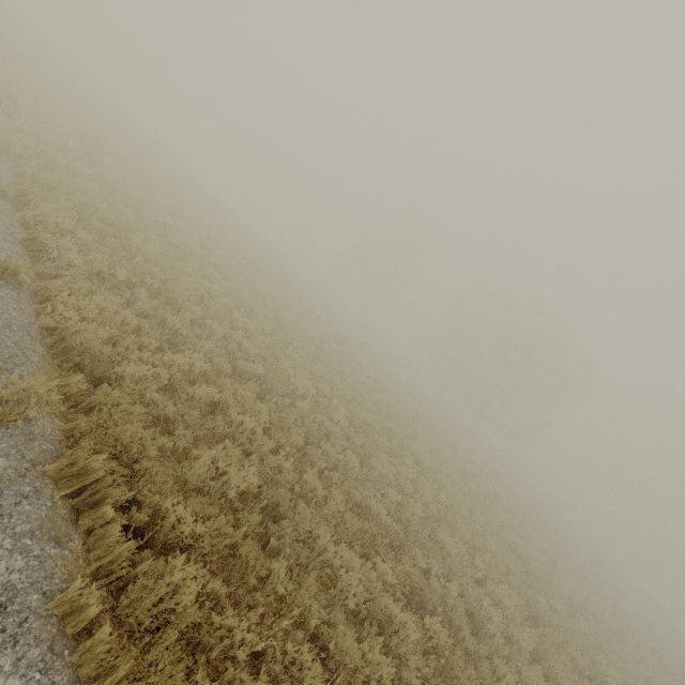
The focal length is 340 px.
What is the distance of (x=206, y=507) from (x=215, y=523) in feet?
1.02

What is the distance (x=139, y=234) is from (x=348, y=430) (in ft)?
30.7

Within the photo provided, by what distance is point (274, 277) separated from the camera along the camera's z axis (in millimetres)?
22922

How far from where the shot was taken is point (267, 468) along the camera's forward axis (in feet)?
21.3

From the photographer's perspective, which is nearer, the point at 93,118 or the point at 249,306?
the point at 249,306

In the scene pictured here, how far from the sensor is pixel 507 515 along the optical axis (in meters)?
18.5

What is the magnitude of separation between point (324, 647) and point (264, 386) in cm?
557

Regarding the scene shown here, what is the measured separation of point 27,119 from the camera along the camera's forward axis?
1125cm

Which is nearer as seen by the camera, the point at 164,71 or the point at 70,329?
the point at 70,329

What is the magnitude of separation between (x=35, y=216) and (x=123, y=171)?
36.6 feet

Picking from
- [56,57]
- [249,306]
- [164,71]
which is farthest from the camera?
[164,71]

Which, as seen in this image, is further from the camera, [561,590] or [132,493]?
[561,590]

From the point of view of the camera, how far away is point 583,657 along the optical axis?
33.8 ft

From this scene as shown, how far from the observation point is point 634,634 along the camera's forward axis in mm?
18484

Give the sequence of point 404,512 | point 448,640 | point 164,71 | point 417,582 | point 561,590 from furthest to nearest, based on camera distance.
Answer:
point 164,71, point 561,590, point 404,512, point 417,582, point 448,640

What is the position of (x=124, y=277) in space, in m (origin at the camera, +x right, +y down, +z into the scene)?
(-5.03, -1.50, 7.91)

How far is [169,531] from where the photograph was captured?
4223 millimetres

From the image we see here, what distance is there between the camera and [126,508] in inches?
173

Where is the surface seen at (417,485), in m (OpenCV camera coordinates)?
(2.55, 4.84, 11.59)

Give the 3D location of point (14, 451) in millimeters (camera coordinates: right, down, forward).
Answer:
(-3285, 1088, 3430)
